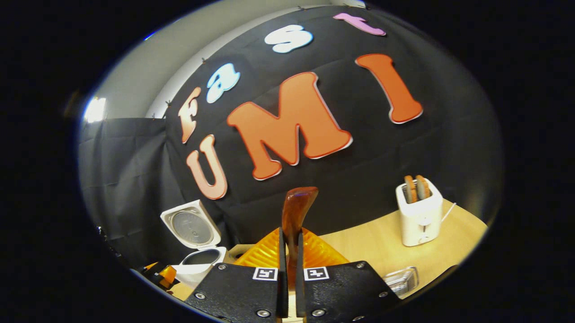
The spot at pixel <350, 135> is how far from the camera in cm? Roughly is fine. 37 cm
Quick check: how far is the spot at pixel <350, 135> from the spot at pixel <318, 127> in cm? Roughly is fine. 9 cm
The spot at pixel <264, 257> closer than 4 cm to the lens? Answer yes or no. no
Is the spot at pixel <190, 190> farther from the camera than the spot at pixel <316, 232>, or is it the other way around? the spot at pixel <190, 190>
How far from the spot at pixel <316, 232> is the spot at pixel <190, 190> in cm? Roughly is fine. 64 cm
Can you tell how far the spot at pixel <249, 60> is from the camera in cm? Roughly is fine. 40 cm
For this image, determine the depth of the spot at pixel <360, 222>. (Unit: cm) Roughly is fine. 42 cm
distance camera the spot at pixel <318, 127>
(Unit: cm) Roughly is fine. 39 cm
